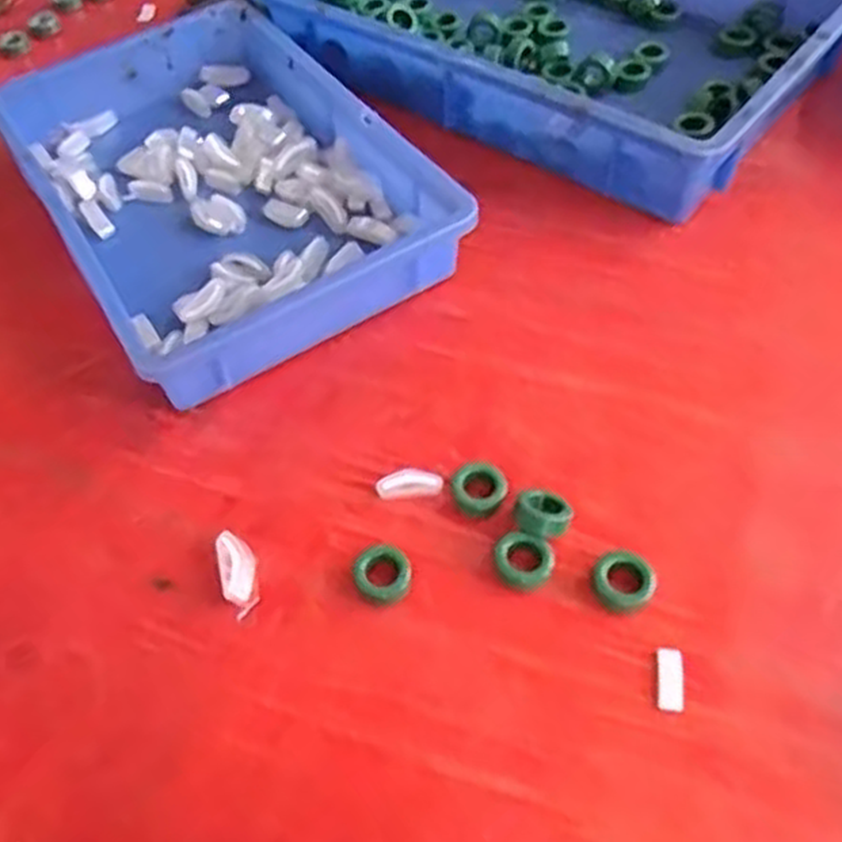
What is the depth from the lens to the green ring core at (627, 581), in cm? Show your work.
Edges: (591, 581), (656, 581)
True size across the view: about 3.4 cm
Apparent size = 656 - 591 = 65 px
Focal length: about 890 px
Depth = focal length * true size / apparent size = 890 * 3.4 / 65 = 46.6 cm
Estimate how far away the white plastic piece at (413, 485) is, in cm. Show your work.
Edges: (373, 486), (444, 480)
True size across the view: about 4.1 cm
Apparent size = sqrt((444 - 373)^2 + (486 - 480)^2) = 71 px
Depth = focal length * true size / apparent size = 890 * 4.1 / 71 = 51.4 cm
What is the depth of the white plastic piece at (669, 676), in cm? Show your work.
Edges: (670, 648), (669, 713)
True size across the view: about 3.2 cm
Apparent size = sqrt((670 - 669)^2 + (713 - 648)^2) = 65 px
Depth = focal length * true size / apparent size = 890 * 3.2 / 65 = 43.8 cm
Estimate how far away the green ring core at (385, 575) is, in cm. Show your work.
Edges: (381, 544), (381, 605)
True size across the view: about 3.3 cm
Apparent size = 605 - 544 = 61 px
Depth = focal length * true size / apparent size = 890 * 3.3 / 61 = 48.1 cm
